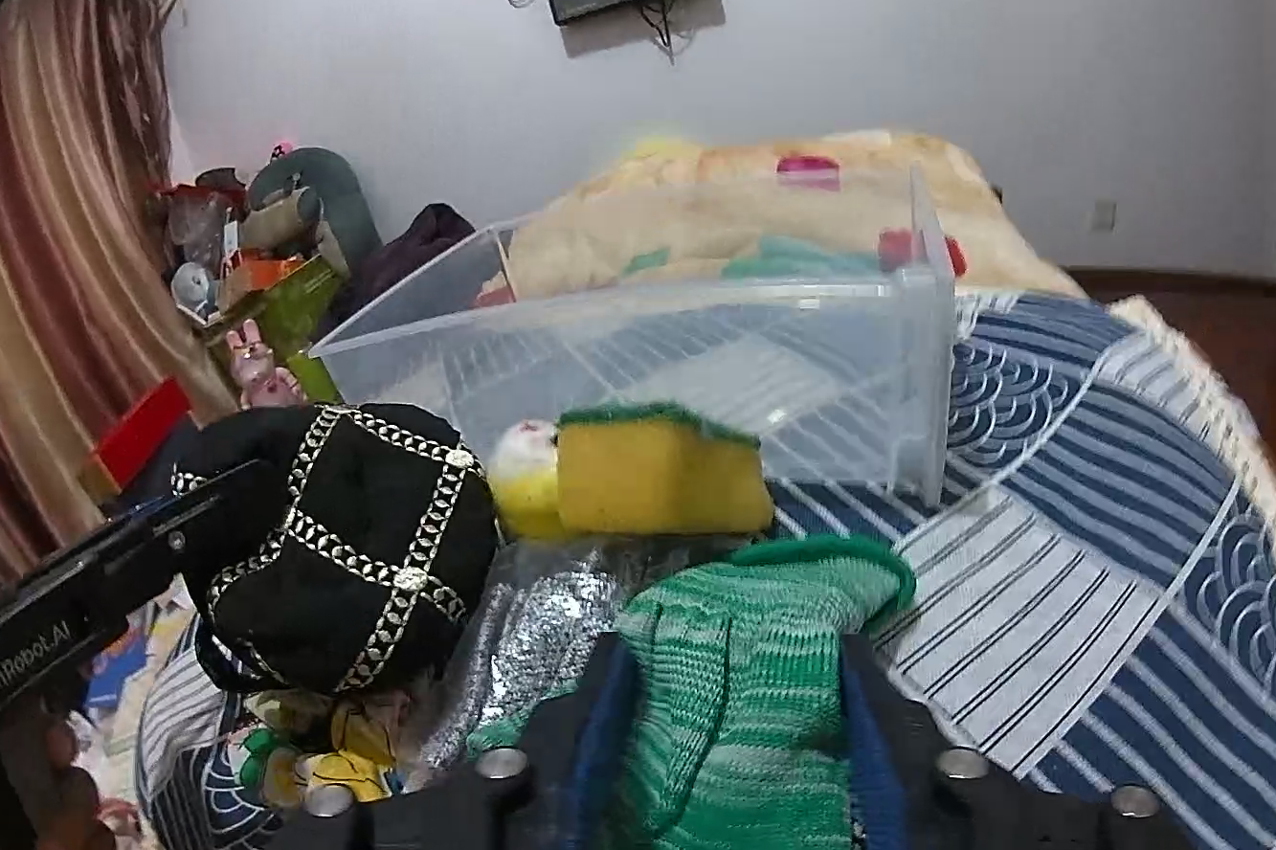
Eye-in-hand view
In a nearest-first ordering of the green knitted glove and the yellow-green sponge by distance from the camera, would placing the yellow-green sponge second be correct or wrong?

Correct.

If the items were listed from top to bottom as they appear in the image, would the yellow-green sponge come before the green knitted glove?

Yes.

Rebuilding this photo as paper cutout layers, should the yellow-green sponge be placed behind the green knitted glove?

Yes.

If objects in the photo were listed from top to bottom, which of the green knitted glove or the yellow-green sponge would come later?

The green knitted glove.

